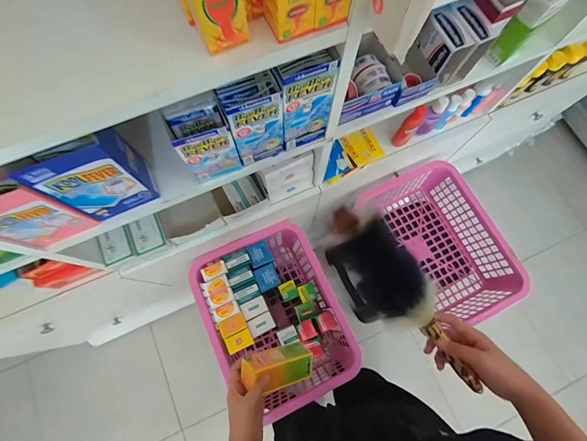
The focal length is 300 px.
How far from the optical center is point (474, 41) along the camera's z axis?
0.46 meters

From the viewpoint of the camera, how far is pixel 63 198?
0.39 metres

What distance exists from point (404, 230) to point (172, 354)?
1054mm

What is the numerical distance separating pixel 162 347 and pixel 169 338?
4.7cm

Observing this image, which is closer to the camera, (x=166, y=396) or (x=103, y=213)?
(x=103, y=213)

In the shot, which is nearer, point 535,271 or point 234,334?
point 234,334

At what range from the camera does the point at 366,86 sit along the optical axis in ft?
1.60

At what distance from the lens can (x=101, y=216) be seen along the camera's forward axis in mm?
458

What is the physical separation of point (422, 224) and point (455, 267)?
155 millimetres

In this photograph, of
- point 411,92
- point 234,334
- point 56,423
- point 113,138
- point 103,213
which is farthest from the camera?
point 56,423

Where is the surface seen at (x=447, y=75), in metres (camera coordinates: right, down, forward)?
(0.271, -0.254, 0.533)

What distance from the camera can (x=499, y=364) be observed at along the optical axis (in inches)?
15.93

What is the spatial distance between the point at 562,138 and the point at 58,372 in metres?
2.49

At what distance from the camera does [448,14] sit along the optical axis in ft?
1.56

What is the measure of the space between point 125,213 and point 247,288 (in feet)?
1.21

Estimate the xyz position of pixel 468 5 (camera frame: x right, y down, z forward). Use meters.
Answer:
(0.273, -0.334, 0.472)

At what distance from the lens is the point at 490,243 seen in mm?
818

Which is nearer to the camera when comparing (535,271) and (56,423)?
(56,423)

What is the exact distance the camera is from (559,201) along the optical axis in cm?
145.5

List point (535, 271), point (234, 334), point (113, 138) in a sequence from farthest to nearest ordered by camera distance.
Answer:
point (535, 271), point (234, 334), point (113, 138)

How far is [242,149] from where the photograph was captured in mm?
452

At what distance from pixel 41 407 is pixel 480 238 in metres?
1.71

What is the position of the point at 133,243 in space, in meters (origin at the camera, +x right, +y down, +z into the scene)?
(-0.324, 0.046, 0.612)
